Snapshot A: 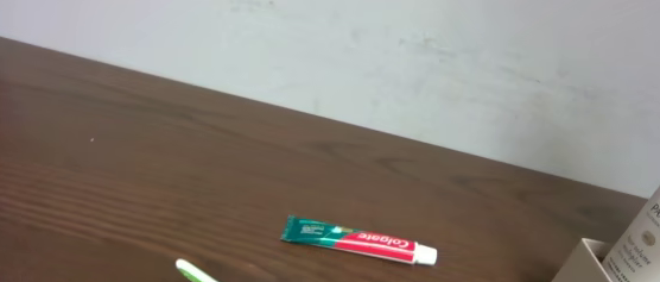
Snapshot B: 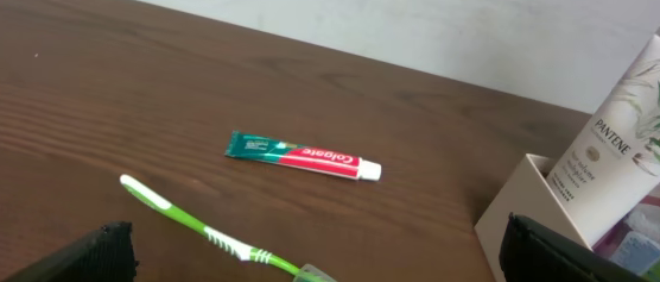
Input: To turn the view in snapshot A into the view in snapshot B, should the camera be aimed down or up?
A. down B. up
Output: A.
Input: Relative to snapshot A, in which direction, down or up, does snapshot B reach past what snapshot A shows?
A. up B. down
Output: B.
